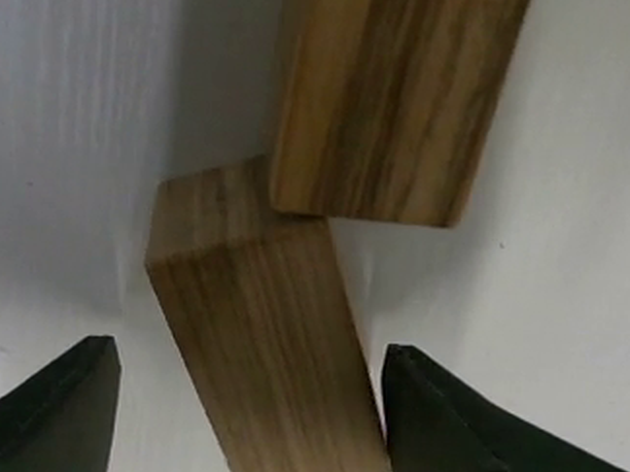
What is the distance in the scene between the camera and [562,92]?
0.461 ft

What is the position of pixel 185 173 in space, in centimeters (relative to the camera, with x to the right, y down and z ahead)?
(-2.4, -1.1, 14.0)

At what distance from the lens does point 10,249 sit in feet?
0.47

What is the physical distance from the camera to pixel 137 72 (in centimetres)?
13.0

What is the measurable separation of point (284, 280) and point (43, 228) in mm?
54

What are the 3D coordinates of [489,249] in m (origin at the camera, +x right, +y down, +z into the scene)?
(0.034, 0.003, 0.156)

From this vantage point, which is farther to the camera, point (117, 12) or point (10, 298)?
point (10, 298)

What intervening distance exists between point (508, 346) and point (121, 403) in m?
0.09

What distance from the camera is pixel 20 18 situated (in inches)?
4.84

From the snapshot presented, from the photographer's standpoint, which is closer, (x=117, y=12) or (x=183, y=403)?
(x=117, y=12)

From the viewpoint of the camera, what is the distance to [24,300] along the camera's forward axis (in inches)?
5.91

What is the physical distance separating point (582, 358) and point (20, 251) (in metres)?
0.12

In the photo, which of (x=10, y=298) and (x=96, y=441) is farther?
(x=10, y=298)

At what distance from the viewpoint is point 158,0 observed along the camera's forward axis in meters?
0.12

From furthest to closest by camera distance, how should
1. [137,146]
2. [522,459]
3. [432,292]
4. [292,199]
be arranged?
[432,292] > [137,146] > [292,199] > [522,459]

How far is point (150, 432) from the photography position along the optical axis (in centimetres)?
17.2

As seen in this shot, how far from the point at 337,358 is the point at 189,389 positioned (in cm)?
5.3

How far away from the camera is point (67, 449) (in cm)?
10.9

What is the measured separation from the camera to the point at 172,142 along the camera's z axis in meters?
0.14

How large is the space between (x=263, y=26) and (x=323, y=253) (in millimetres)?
41

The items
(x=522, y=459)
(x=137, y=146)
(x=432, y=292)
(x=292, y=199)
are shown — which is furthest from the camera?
(x=432, y=292)

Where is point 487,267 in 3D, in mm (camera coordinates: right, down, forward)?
(35, 6, 158)

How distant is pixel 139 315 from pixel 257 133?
4.7cm
